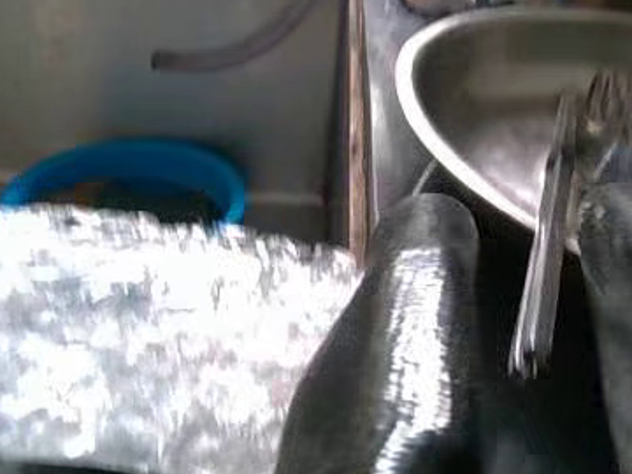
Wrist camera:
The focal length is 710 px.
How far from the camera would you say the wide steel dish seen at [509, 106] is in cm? Approx. 23.3 cm
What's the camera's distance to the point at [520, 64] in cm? Approx. 24.5 cm
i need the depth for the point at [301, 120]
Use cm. Approx. 55.4 cm
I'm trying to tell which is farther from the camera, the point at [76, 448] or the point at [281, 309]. The point at [281, 309]
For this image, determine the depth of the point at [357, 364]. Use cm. Approx. 6.4 cm
